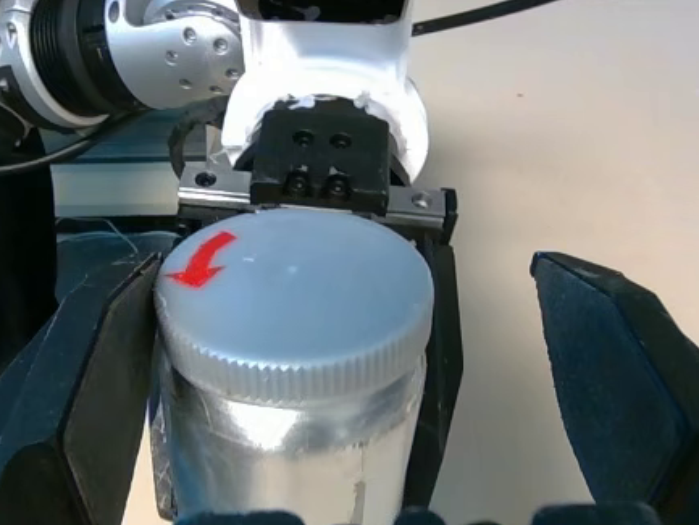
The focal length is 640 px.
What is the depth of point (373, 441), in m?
0.111
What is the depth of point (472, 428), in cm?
28.5
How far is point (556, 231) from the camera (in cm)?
37.3
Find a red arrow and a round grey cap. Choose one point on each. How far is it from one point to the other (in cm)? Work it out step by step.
Red arrow: at (199, 270), depth ≈ 11.8 cm
Round grey cap: at (288, 304), depth ≈ 10.9 cm
Gap in the image plane ≈ 1.7 cm
Depth gap = 11.8 - 10.9 = 0.9 cm
Total distance = √(gap in the image plane² + depth gap²) = √(1.7² + 0.9²) = 1.9 cm
